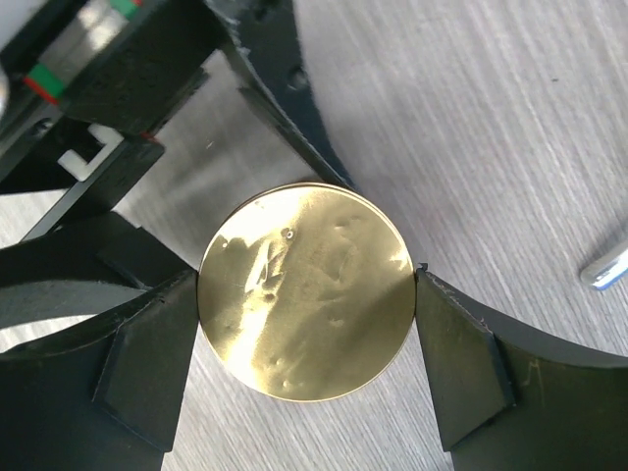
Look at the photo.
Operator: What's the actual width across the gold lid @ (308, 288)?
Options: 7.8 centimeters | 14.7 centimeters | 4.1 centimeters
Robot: 7.8 centimeters
